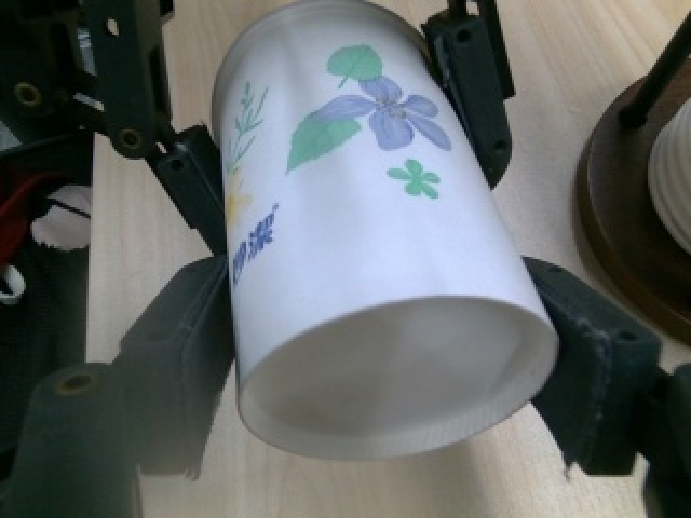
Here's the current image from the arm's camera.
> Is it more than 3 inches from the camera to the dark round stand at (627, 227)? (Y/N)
Y.
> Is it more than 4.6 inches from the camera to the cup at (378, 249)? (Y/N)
N.
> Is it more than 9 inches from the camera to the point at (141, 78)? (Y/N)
N.
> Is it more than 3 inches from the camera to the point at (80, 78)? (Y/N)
Y.
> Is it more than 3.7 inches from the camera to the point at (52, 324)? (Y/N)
Y.
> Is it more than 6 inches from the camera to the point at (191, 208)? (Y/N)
N.
